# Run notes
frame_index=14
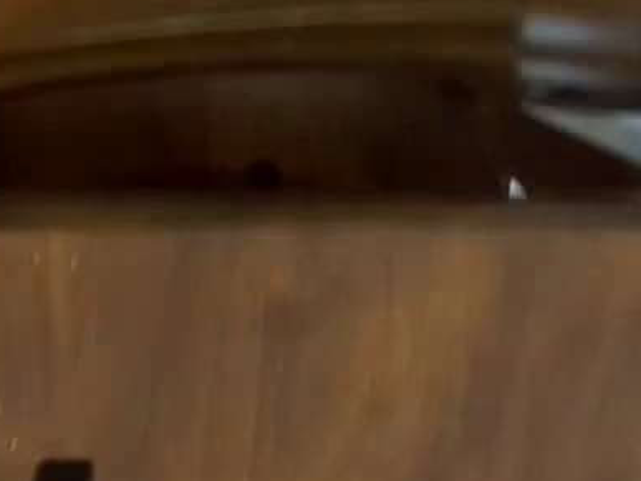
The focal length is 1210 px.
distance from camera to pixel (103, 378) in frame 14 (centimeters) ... 44.1
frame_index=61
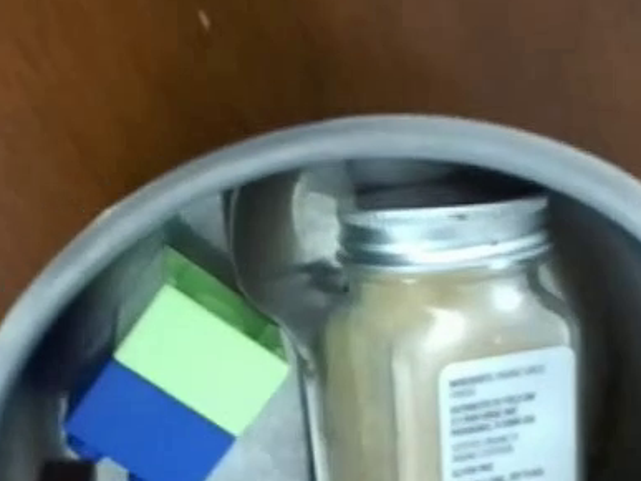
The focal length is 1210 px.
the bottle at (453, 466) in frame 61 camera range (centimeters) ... 23.6
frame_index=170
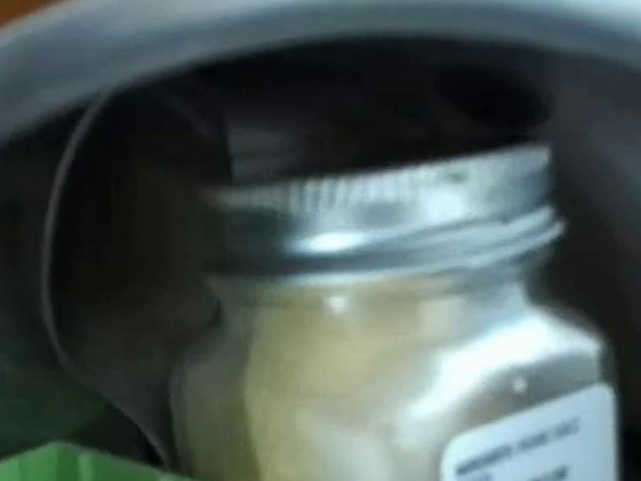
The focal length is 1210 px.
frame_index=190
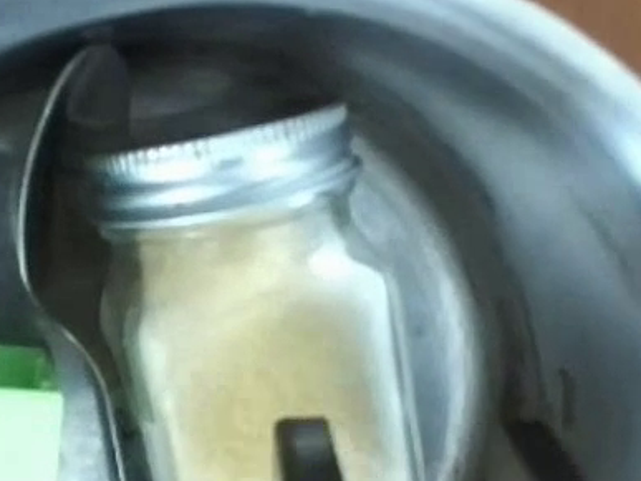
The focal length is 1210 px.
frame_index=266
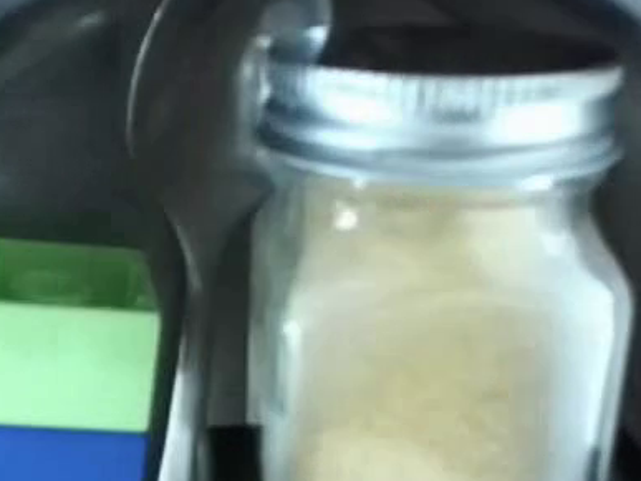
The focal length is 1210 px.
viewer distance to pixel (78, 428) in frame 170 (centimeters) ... 17.5
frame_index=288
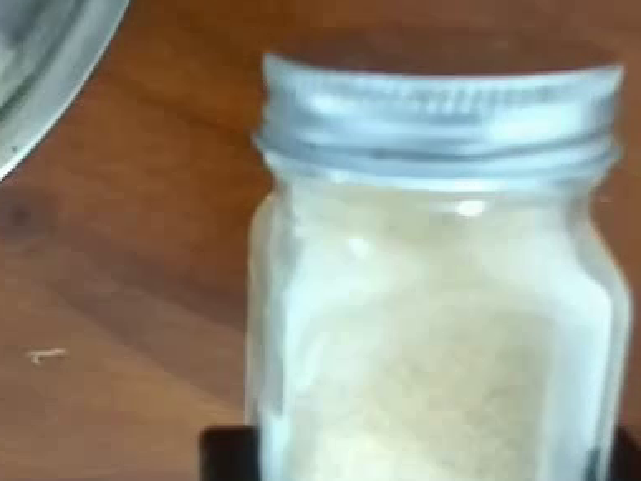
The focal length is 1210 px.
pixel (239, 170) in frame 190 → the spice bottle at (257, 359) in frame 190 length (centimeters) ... 2.7
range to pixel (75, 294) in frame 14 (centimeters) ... 43.1
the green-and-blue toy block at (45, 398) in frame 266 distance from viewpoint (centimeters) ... 17.1
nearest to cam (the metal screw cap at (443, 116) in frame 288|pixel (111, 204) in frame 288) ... metal screw cap at (443, 116) in frame 288
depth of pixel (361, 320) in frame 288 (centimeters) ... 14.2
